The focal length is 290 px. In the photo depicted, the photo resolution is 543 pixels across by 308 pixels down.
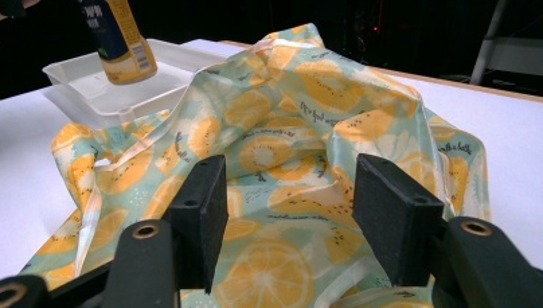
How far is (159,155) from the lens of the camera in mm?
206

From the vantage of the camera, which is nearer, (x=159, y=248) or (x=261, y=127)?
(x=159, y=248)

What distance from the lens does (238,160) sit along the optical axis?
0.815 feet

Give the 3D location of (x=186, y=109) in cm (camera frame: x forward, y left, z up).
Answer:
(22.2, 6.5, 3.4)

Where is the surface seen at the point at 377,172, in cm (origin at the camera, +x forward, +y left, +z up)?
(8.3, -3.0, -0.5)

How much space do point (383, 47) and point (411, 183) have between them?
2092mm

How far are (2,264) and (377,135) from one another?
0.282 m

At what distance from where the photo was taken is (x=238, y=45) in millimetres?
662

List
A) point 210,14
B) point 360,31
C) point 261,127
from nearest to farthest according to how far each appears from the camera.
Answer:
point 261,127 < point 210,14 < point 360,31

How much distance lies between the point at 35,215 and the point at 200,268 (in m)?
0.264

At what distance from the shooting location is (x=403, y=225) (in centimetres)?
6.9

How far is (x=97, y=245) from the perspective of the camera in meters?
0.167

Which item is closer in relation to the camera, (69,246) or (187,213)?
(187,213)

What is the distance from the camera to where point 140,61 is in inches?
13.58

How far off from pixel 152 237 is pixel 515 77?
213.5cm

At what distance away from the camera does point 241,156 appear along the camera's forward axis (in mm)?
248

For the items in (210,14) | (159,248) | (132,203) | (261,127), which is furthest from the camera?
(210,14)

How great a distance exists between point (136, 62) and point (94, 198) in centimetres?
21.8

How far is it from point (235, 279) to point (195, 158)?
3.48 inches

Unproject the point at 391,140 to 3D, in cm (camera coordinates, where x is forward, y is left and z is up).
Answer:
(15.6, -6.4, 0.7)

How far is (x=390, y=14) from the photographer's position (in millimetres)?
1835

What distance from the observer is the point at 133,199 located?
7.61 inches

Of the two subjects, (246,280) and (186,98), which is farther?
(186,98)
